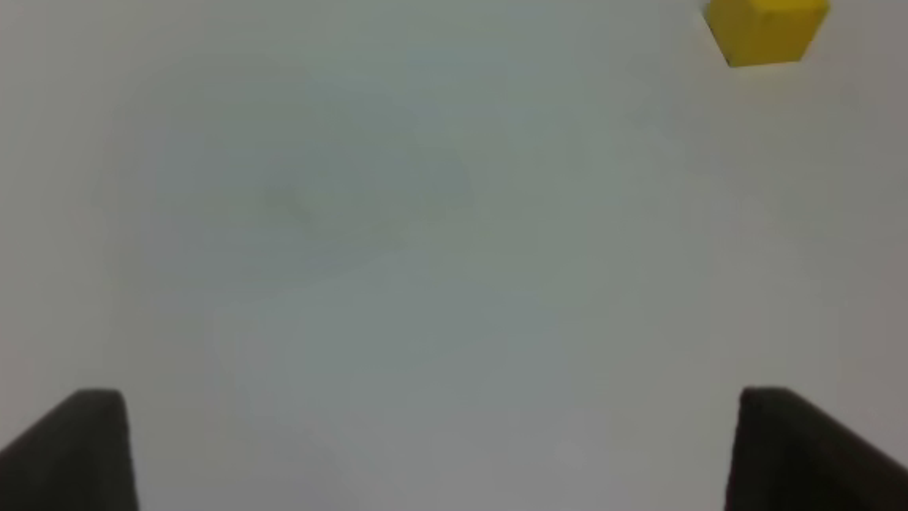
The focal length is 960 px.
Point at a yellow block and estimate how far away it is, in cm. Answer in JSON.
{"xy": [766, 10], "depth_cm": 45.9}
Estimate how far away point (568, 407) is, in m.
0.376
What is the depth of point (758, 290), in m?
0.410
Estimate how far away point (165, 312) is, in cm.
39.4
